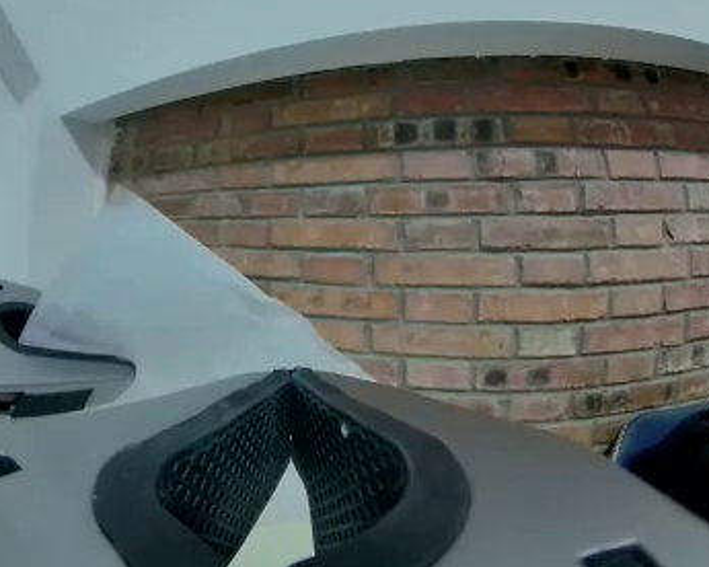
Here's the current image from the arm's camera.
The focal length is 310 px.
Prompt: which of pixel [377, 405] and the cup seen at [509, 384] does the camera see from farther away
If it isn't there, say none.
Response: none

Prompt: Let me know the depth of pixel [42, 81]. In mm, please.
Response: 388 mm

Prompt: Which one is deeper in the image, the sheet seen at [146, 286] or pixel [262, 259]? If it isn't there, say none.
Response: pixel [262, 259]

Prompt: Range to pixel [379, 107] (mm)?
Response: 500 mm

